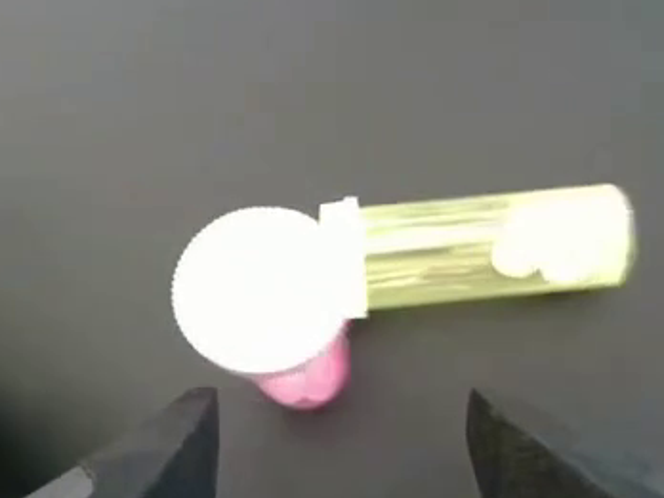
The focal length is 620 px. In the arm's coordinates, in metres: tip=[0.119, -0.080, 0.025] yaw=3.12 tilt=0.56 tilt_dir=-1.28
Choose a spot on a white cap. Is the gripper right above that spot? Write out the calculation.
White cap: at (266, 302)
Where the gripper would land: (354, 418)
Error right in the picture ≈ -0.007 m
Error up in the picture ≈ 0.016 m
Picture right, in the arm's axes = (cos(yaw), sin(yaw)) = (cos(3.12), sin(3.12)) = (-1.000, 0.022)
Picture up, in the arm's axes = (-sin(yaw), cos(yaw)) = (-0.022, -1.000)
Move = error right · picture right + error up · picture up = -0.007 · (-1.000, 0.022) + 0.016 · (-0.022, -1.000) = (0.007, -0.016) m
Goal = tip + move = (0.119, -0.080) + (0.007, -0.016) = (0.126, -0.096) m
Length of the move = √(0.007² + (-0.016)²) = 0.017 m
Lined up (within 0.02 m)? 0.017 < 0.02, so yes
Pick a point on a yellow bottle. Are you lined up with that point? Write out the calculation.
Yellow bottle: at (487, 252)
Where the gripper would land: (354, 418)
Error right in the picture ≈ 0.031 m
Error up in the picture ≈ 0.035 m
Picture right, in the arm's axes = (cos(yaw), sin(yaw)) = (cos(3.12), sin(3.12)) = (-1.000, 0.022)
Picture up, in the arm's axes = (-sin(yaw), cos(yaw)) = (-0.022, -1.000)
Move = error right · picture right + error up · picture up = 0.031 · (-1.000, 0.022) + 0.035 · (-0.022, -1.000) = (-0.032, -0.034) m
Goal = tip + move = (0.119, -0.080) + (-0.032, -0.034) = (0.087, -0.114) m
Length of the move = √((-0.032)² + (-0.034)²) = 0.047 m
Lined up (within 0.02 m)? 0.047 ≥ 0.02, so no
